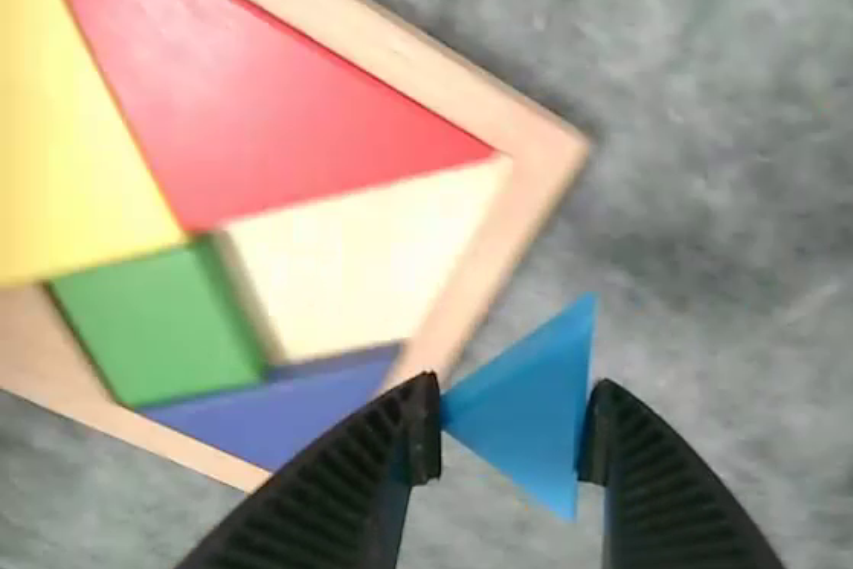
Which side of the red triangle at column 246, row 95 do I nudge, right or left, so it ends up closer to the middle of the image?
left

Sorting the red triangle at column 246, row 95 and the green square at column 154, row 322 by pixel row counted from the top, largest first, which ends up first in the list: the red triangle at column 246, row 95 or the green square at column 154, row 322?
the green square

Moving the pale cream triangle at column 368, row 269 only sideways to close the gap with the green square at column 154, row 322, does it go left or right?
left

If the red triangle at column 246, row 95 were dragged vertically to the bottom of the photo, would the bottom-right quarter contain it?
no

If the yellow triangle at column 69, row 154 got shoved away from the pale cream triangle at column 368, row 269, would it move to the right from the camera's view?
no

If the yellow triangle at column 69, row 154 were pushed to the left in the image, would it end up nearer the photo's centre?
no

